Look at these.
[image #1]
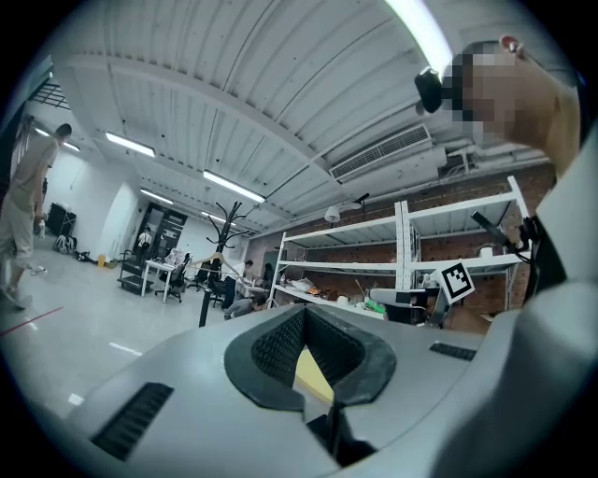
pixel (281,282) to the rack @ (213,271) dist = 1.49 metres
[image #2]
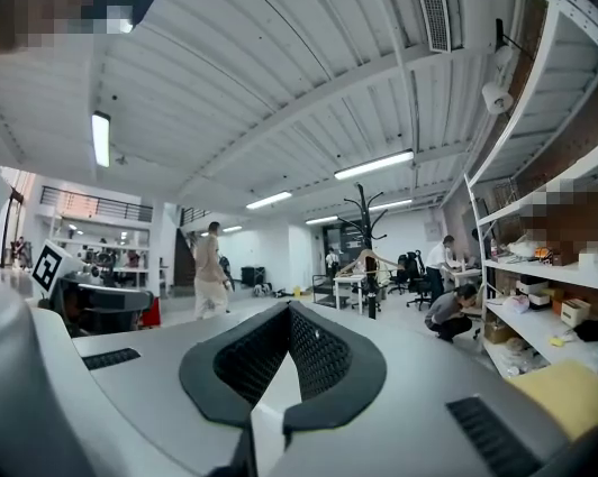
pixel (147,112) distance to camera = 1.22 metres
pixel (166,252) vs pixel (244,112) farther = pixel (166,252)
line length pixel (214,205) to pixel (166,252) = 2.65 metres
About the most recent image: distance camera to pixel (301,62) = 1.06 metres
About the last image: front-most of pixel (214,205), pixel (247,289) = pixel (214,205)
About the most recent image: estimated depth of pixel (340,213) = 5.52 metres
